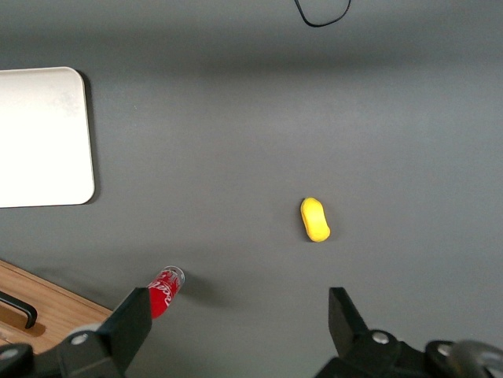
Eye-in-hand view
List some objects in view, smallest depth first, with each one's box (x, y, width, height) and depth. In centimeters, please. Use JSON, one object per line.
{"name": "red soda can", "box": [147, 266, 38, 53], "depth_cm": 53.2}
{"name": "yellow object", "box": [300, 198, 31, 45], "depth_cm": 55.3}
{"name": "wooden drawer box", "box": [0, 261, 112, 93], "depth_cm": 56.5}
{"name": "white tray", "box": [0, 67, 94, 140], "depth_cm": 60.6}

